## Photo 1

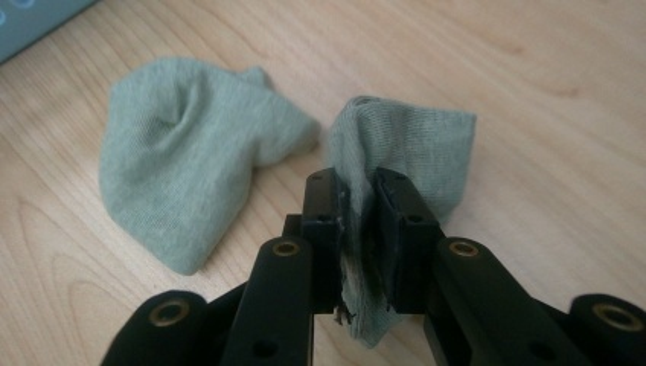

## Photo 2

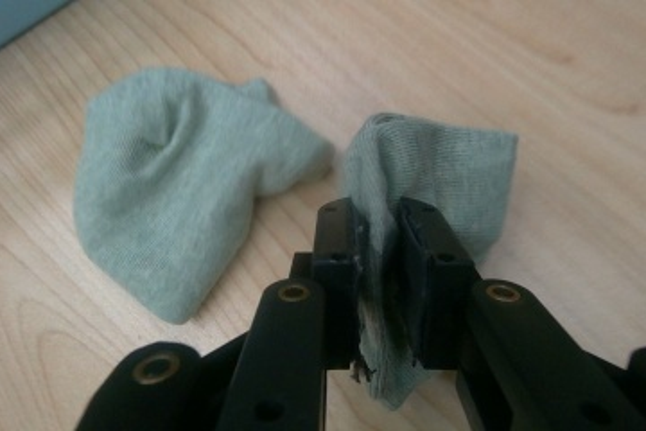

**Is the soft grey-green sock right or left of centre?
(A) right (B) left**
B

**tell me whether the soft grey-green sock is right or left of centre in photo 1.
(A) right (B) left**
B

